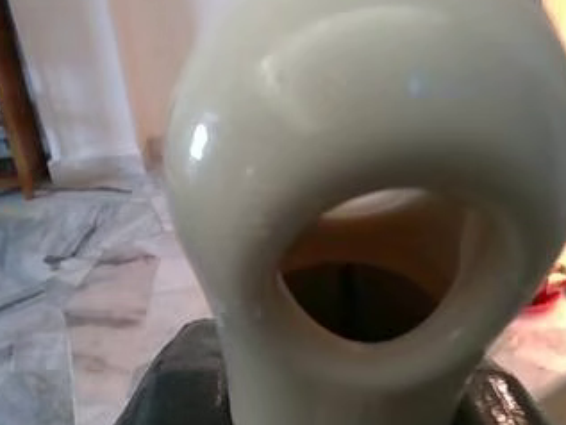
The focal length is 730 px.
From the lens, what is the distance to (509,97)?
6.5cm

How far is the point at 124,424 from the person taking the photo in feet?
0.254

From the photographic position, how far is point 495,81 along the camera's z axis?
65 millimetres

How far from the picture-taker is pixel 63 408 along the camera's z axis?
1.308 metres

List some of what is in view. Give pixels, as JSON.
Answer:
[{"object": "cream ring-ended brush handle", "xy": [366, 227]}]

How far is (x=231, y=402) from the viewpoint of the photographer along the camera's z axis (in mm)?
66

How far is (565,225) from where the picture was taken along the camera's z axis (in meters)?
0.067

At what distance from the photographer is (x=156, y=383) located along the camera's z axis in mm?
76
